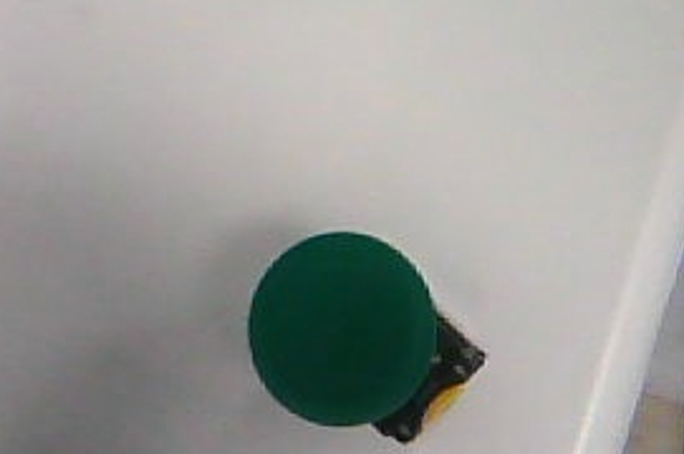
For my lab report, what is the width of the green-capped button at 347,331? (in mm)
Around 38 mm across.
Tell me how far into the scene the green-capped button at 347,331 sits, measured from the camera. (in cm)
24.2 cm.
